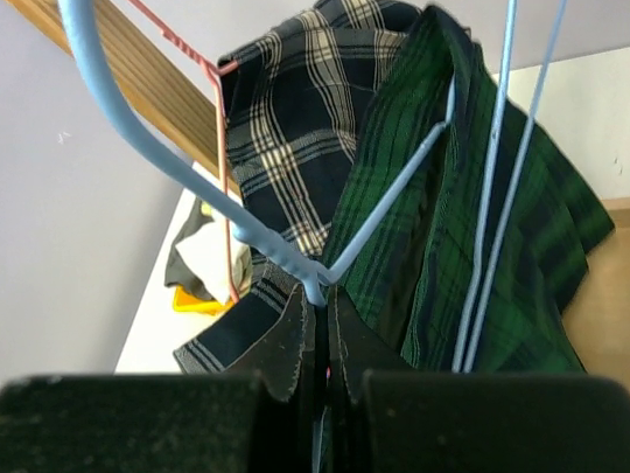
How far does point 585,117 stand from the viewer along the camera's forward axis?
660 millimetres

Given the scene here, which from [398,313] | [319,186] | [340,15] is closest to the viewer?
[398,313]

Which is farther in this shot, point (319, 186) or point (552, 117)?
point (552, 117)

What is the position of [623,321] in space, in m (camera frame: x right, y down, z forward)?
(0.359, 0.099, 0.517)

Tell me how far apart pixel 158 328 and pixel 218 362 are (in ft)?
2.134

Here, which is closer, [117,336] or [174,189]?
[117,336]

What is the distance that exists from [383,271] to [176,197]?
993 mm

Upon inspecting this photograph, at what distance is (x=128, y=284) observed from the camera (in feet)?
3.366

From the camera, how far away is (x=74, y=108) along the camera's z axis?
0.923 metres

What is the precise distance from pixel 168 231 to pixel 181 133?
74.4cm

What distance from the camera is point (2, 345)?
81.0 cm

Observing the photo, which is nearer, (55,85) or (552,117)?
(552,117)

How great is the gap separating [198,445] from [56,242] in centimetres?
99.1

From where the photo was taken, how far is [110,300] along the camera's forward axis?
987mm

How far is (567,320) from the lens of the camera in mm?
548

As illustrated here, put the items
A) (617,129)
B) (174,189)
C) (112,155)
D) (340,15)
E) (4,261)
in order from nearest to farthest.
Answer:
(340,15) → (617,129) → (4,261) → (112,155) → (174,189)

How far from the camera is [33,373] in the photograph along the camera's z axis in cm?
85.2

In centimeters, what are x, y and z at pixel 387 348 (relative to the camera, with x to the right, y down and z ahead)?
(1.5, 2.2, 9.1)

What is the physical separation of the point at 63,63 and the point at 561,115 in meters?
0.916

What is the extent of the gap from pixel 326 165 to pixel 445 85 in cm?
11.7

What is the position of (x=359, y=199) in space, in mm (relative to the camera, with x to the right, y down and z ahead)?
(24, -20, 241)

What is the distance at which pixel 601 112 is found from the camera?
65.0 cm

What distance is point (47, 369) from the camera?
0.875 m
